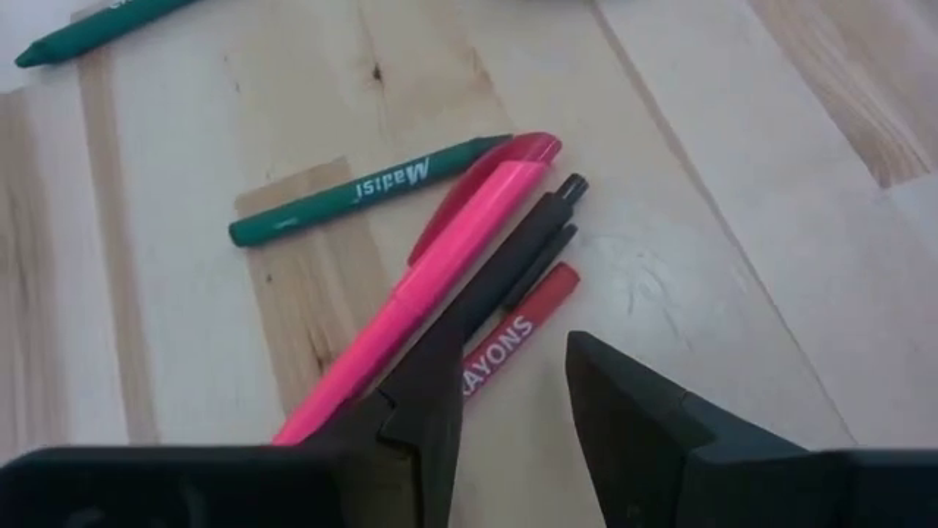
1. Suppose the wrist-camera picture is spun 180 degrees. Of the pink pen near (425, 279) or the green pen near (367, 191), which ends up closer to the image's top?
the pink pen
2. Shifting the red crayon near (516, 341) which way, right or left in the camera view, would widen the horizontal gap between it and the green pen near (367, 191)?
right
3. Someone meant to say 'the left one' of the red crayon near (516, 341) and the green pen near (367, 191), as the camera sees them, but said 'the right one' by mistake. Which did they intend, the red crayon near (516, 341) or the green pen near (367, 191)?
the green pen
